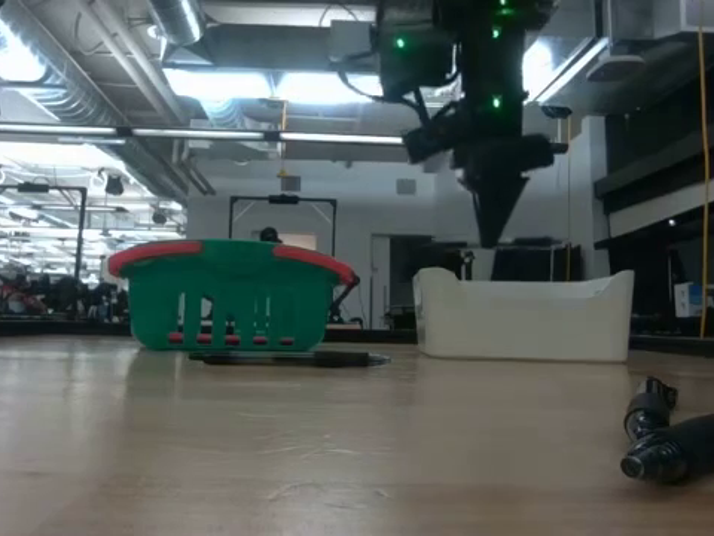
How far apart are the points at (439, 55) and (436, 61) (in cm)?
0.5
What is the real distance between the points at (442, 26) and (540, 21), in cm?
8.5
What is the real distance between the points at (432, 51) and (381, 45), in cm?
4.6
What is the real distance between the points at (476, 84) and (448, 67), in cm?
3.3
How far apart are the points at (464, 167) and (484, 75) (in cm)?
9.2
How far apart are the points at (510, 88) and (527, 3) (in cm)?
7.5
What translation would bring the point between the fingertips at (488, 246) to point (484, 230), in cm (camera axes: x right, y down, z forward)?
-0.9, -1.5, -1.3
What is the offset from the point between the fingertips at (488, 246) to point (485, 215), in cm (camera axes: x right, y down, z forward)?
-1.0, -2.9, -2.0
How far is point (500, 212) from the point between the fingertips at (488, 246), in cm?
3.9
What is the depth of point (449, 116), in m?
0.45
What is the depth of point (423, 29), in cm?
44.2
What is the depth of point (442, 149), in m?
0.45
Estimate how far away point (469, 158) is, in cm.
40.5
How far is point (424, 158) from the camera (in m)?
0.46
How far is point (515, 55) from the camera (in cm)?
43.0
